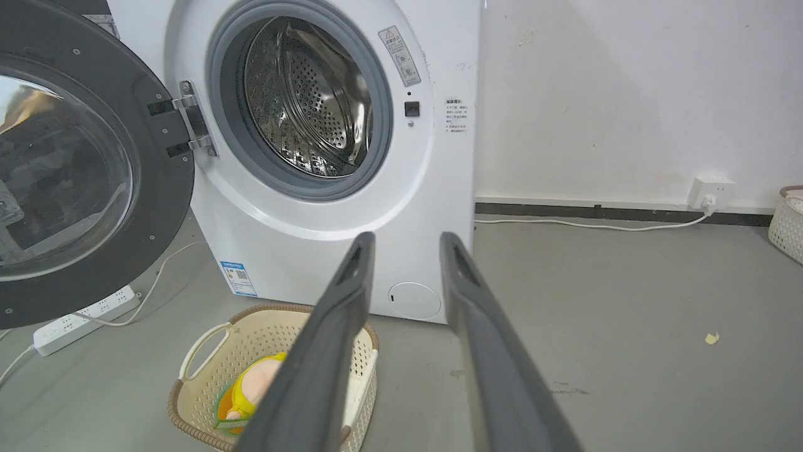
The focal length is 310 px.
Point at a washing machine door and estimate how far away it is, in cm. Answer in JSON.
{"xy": [76, 182], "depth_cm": 43.2}
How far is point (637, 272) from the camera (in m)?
0.789
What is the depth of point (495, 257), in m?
0.897
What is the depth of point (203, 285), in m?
0.906
